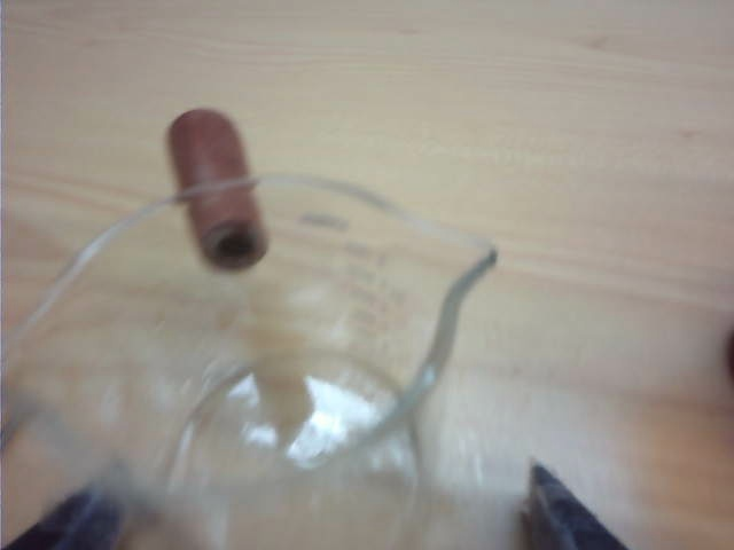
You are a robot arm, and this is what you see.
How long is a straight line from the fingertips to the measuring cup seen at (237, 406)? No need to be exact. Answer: Measured from the fingertips, the measuring cup seen at (237, 406) is 4 cm away.
